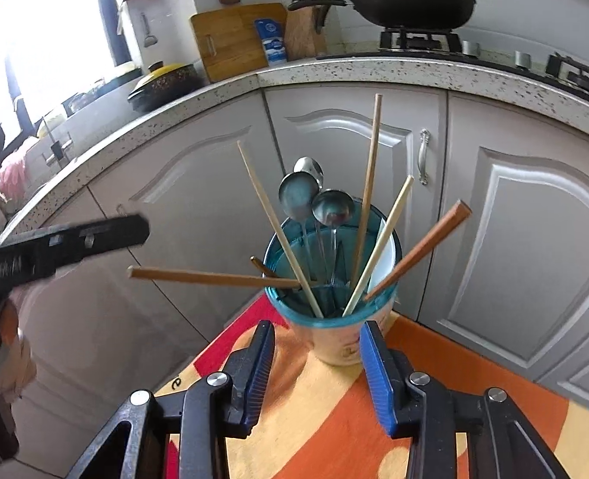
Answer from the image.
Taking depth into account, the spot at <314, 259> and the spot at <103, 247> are 19.8cm apart.
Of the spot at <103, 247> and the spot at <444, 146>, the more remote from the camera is the spot at <444, 146>.
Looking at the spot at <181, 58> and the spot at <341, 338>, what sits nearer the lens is the spot at <341, 338>.
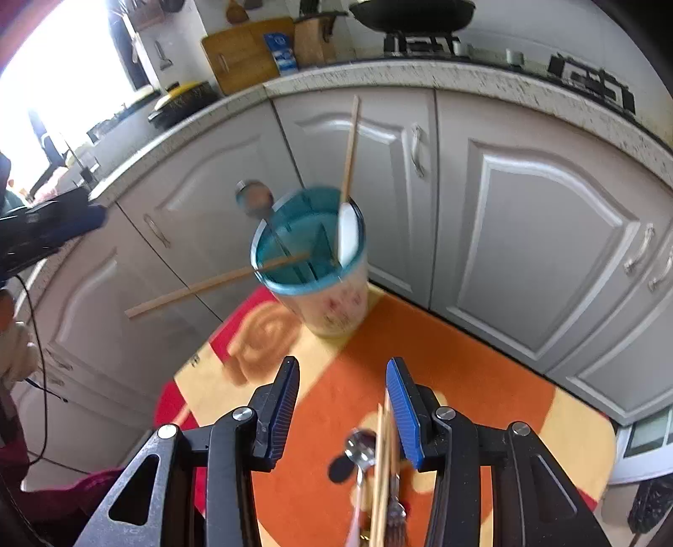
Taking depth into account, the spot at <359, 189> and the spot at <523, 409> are 58.9cm apart.
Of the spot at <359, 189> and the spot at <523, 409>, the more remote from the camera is the spot at <359, 189>.
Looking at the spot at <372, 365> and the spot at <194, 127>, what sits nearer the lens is the spot at <372, 365>.
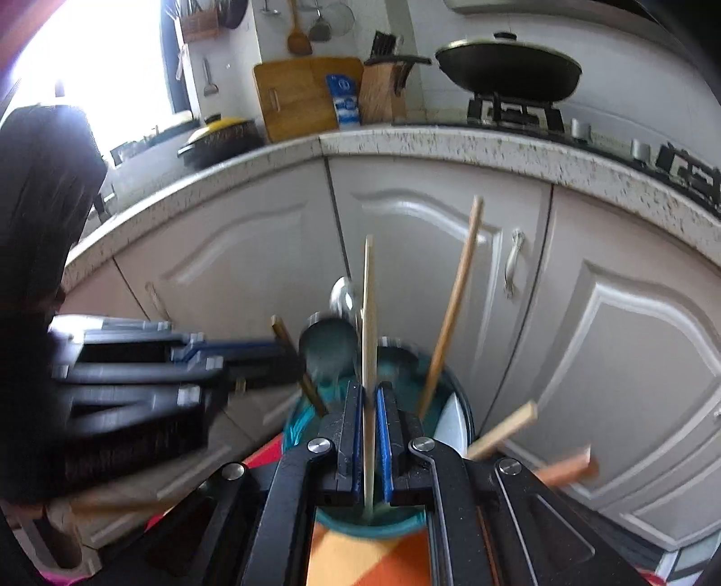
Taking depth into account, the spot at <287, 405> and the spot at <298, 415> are 66.4cm apart.
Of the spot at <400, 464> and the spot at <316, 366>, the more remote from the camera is the spot at <316, 366>.
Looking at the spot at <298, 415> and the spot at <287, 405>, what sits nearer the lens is the spot at <298, 415>.
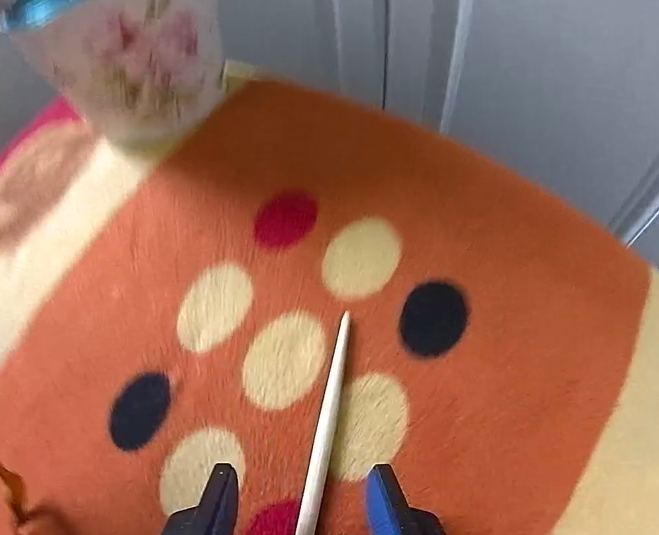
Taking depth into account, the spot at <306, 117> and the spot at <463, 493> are 20.7cm apart.
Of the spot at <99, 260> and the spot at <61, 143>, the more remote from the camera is the spot at <61, 143>.
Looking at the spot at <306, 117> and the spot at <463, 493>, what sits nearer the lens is the spot at <463, 493>.
